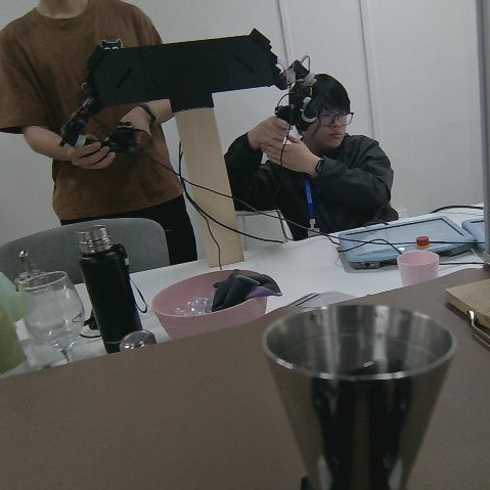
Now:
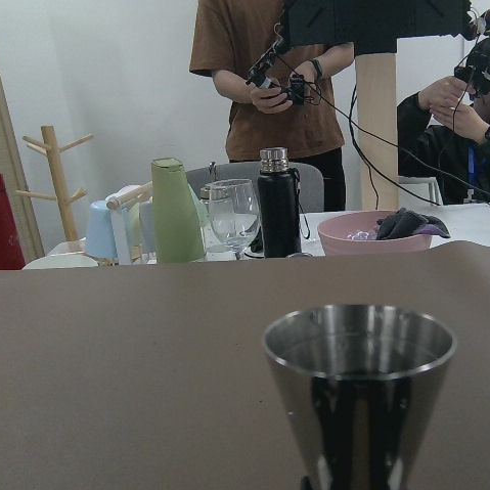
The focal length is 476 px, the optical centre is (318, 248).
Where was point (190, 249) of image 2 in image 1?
[7, 355]
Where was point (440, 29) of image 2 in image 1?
[253, 82]
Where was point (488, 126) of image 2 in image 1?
[318, 159]
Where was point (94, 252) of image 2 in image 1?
out of view
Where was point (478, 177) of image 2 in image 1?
[317, 207]
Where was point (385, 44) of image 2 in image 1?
[201, 100]
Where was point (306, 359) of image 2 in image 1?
moved
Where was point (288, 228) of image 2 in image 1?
[123, 305]
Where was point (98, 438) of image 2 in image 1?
out of view
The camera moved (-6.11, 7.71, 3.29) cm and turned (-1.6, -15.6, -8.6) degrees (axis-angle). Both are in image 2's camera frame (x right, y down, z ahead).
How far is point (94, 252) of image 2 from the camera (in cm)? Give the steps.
In image 1: out of view, so can't triangulate
Depth ~ 79.6 cm
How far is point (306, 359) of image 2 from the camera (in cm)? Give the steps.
In image 1: it moved, so can't triangulate
Depth ~ 13.7 cm
